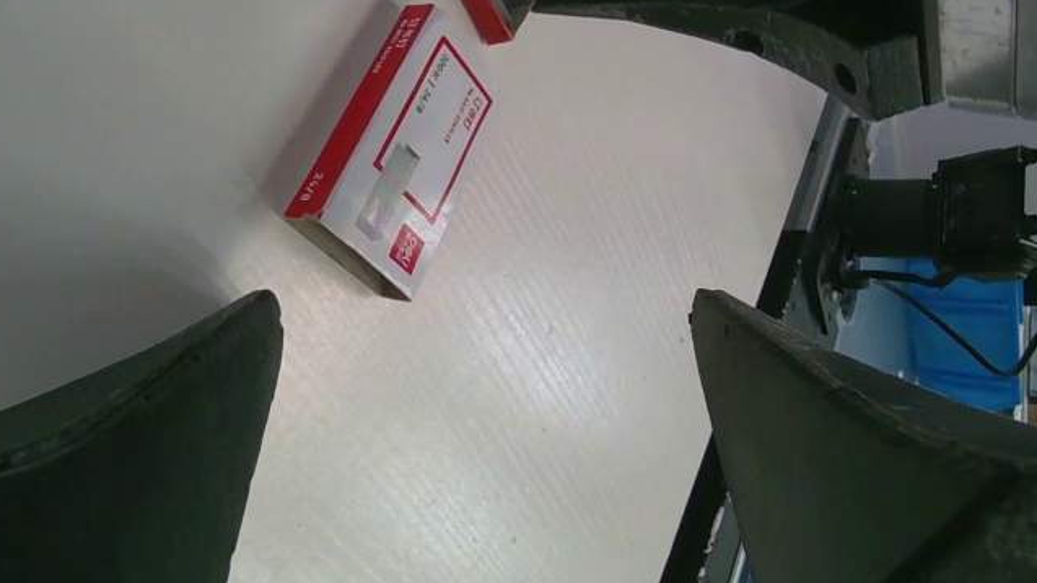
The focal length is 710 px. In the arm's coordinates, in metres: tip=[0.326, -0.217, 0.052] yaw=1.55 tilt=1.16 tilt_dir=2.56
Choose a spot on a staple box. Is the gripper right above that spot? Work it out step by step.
Staple box: pixel (371, 202)
Where the gripper would land: (347, 295)
Offset right in the image ~ -0.003 m
Offset up in the image ~ 0.024 m
Image right, in the arm's axes = (cos(yaw), sin(yaw)) = (cos(1.55), sin(1.55)) = (0.021, 1.000)
Image up, in the arm's axes = (-sin(yaw), cos(yaw)) = (-1.000, 0.021)
Move = offset right * image right + offset up * image up = -0.003 * (0.021, 1.000) + 0.024 * (-1.000, 0.021) = (-0.024, -0.002) m
Goal = tip + move = (0.326, -0.217) + (-0.024, -0.002) = (0.302, -0.219) m
Distance to move = sqrt((-0.024)**2 + (-0.002)**2) = 0.024 m
Lined up (within 0.02 m)? 0.024 >= 0.02, so no
